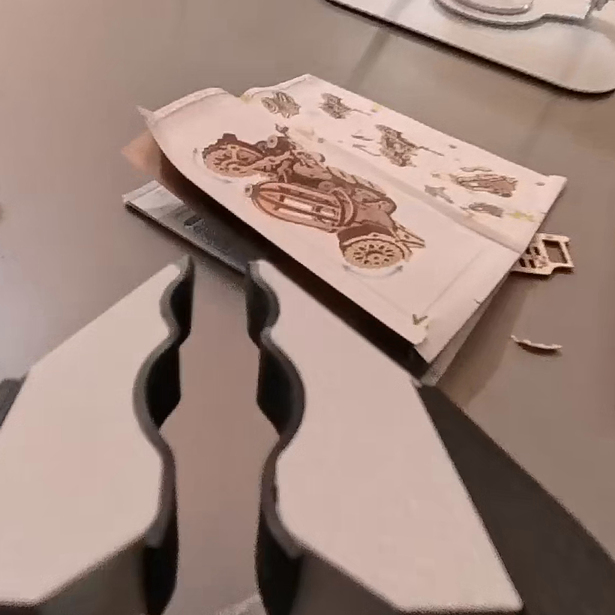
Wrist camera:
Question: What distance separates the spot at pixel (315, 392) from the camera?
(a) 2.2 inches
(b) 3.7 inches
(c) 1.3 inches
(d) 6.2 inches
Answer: b

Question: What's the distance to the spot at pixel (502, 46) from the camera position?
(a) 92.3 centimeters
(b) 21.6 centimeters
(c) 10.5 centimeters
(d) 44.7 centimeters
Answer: d

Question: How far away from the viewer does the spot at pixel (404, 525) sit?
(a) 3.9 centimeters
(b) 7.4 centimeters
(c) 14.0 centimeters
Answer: b

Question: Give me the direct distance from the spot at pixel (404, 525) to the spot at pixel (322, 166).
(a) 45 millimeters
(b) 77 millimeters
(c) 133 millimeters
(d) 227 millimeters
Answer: d

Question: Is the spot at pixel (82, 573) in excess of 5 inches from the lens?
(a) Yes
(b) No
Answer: b

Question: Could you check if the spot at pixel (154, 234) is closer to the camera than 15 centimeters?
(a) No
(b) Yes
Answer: a

